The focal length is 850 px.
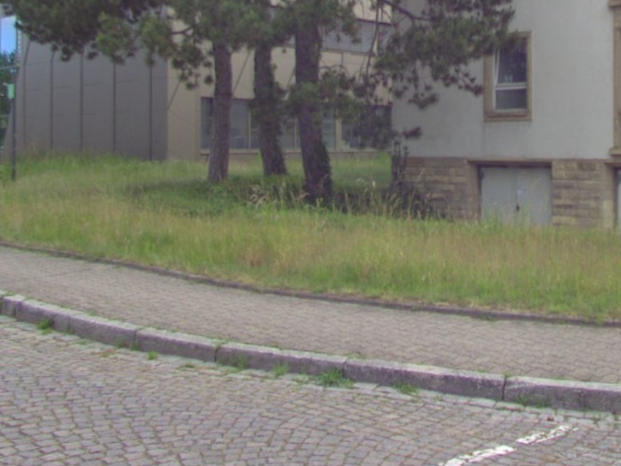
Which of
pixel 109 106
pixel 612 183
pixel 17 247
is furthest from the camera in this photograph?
pixel 109 106

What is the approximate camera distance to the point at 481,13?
62.5ft

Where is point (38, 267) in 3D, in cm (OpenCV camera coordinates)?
(-311, 36, 1061)

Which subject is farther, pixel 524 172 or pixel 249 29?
pixel 524 172

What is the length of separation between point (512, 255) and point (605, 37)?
1255 cm

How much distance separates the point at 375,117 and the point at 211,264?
8905 millimetres

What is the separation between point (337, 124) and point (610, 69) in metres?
7.17

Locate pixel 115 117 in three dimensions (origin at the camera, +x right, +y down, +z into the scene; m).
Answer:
(-7.98, -4.72, 36.59)

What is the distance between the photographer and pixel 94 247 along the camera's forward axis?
11338mm

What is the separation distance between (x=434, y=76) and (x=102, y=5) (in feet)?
23.6

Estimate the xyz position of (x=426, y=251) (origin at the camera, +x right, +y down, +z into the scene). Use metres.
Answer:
(1.21, 0.19, 8.72)

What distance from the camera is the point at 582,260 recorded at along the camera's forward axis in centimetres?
770

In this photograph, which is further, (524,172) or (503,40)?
(524,172)

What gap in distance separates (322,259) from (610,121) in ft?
43.0

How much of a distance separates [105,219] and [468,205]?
1158 centimetres

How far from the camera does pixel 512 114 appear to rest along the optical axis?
2189 cm

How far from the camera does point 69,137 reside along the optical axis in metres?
39.3

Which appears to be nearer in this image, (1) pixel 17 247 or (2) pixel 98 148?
(1) pixel 17 247

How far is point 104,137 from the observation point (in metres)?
37.3

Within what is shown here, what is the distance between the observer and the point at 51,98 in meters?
40.6

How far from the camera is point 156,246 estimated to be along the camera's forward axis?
35.5 ft

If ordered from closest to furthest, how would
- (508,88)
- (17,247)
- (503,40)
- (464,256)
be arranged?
(464,256)
(17,247)
(503,40)
(508,88)

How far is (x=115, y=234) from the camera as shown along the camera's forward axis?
1242 centimetres
